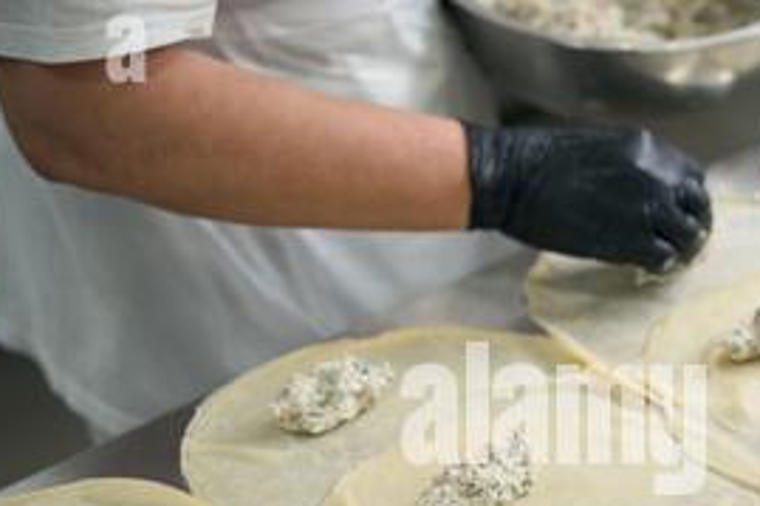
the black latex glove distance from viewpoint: 4.0 ft
